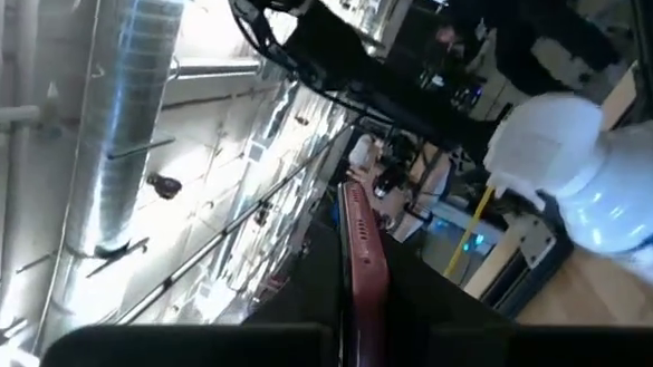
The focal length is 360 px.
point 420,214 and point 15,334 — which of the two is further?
point 15,334

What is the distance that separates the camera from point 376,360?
74 mm

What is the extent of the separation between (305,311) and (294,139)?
192.03 inches

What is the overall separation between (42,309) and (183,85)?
2.18 meters

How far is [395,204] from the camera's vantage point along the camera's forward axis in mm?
2218

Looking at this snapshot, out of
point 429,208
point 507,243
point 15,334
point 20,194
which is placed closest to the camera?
point 507,243

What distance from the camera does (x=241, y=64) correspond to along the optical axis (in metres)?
3.99

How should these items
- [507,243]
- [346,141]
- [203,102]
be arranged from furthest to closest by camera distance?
1. [346,141]
2. [203,102]
3. [507,243]

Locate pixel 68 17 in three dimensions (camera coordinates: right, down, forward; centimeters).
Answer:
(-158.4, -102.2, 220.1)

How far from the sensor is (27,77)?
2.10 m

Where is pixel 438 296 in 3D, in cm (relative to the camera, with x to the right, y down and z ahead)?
(2.1, 2.1, 6.7)

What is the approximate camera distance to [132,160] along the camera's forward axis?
2690 mm

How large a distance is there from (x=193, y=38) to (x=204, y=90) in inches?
24.91

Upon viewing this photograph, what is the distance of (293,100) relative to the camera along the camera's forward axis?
481.1 centimetres

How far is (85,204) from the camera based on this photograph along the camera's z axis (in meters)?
2.62

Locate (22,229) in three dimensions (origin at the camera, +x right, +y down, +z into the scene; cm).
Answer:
(-206.6, 31.2, 242.8)

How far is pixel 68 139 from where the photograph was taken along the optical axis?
97.69 inches

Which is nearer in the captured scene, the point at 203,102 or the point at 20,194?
the point at 20,194

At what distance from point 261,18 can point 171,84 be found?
3134 millimetres

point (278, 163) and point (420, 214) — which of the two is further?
point (278, 163)

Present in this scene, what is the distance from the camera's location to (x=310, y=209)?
497.6cm

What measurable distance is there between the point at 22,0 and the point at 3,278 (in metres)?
1.80

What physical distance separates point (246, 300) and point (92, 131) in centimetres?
313.3
